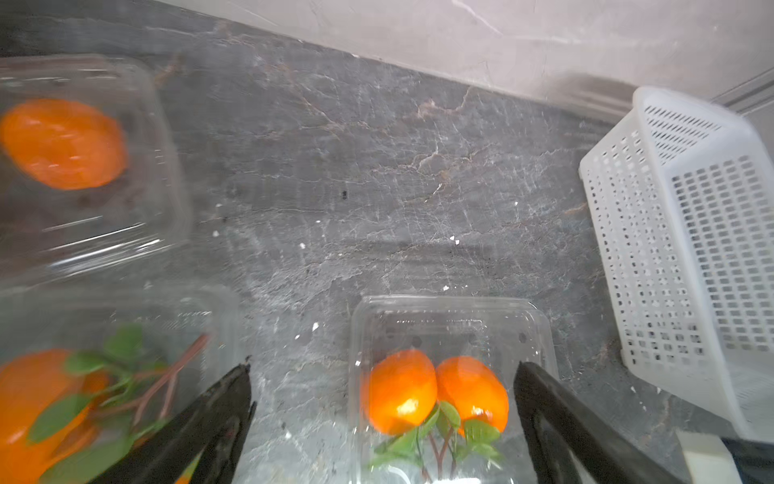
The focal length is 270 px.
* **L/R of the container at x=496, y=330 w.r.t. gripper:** Right.
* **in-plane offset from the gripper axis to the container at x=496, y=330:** 0.120 m to the right and 0.135 m down.
